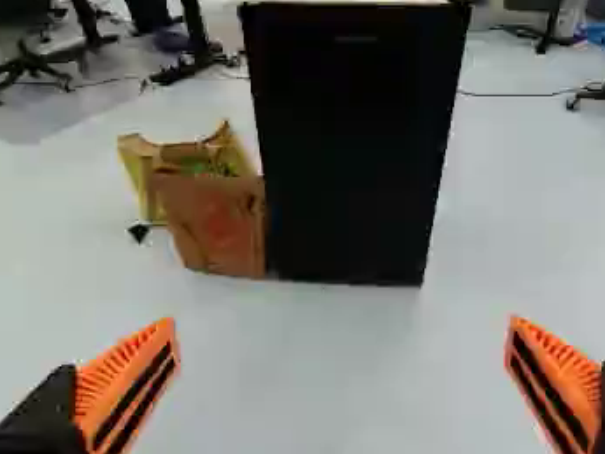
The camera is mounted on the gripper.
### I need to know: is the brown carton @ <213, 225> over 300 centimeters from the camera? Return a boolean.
False

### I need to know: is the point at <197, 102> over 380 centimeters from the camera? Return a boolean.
False

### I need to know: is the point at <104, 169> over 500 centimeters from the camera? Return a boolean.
False

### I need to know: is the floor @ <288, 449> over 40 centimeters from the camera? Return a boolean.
True

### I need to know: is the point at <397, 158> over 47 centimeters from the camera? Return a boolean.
True

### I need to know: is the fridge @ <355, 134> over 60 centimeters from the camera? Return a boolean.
True

